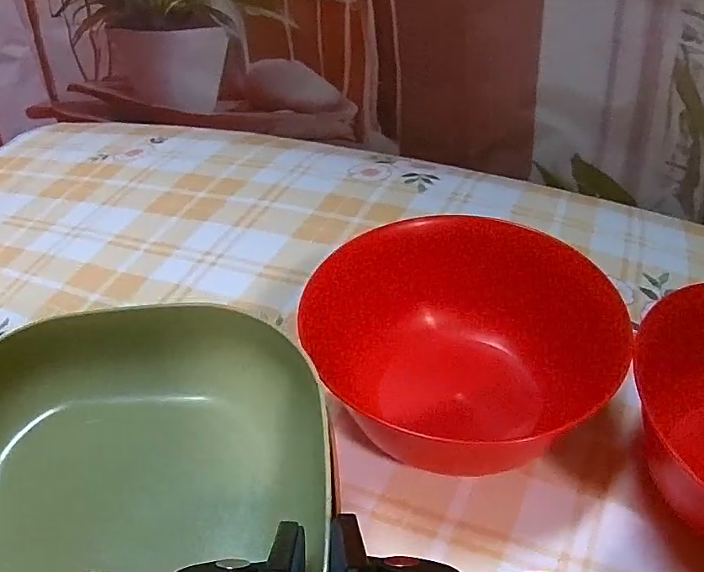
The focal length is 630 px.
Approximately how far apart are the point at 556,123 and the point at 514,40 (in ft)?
0.227

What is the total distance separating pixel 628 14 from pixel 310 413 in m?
0.352

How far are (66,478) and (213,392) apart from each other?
0.190 ft

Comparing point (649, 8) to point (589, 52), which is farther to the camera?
point (589, 52)

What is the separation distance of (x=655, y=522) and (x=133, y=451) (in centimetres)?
18.7

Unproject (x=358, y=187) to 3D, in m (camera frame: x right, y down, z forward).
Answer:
(0.004, -0.061, 0.388)

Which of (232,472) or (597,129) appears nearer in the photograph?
(232,472)

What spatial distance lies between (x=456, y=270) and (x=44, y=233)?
270mm

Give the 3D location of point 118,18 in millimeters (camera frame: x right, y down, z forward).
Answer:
(-218, -268, 542)

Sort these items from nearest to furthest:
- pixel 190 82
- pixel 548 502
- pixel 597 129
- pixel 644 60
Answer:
1. pixel 548 502
2. pixel 644 60
3. pixel 597 129
4. pixel 190 82

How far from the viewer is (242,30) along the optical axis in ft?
1.651

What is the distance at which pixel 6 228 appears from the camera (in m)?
0.390

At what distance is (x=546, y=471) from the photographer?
0.220m

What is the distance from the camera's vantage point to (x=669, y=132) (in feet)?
1.312

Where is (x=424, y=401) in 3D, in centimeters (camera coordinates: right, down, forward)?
(2.9, 4.5, 24.6)

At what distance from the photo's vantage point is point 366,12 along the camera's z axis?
1.485ft

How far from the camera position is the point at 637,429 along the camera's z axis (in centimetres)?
23.1

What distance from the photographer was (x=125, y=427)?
0.198m

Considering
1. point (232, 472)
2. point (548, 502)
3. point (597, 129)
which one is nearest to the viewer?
point (232, 472)

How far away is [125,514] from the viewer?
0.585 ft

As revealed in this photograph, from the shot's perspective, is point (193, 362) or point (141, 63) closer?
point (193, 362)

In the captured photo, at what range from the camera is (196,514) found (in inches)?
7.00

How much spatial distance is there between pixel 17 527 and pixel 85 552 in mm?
26
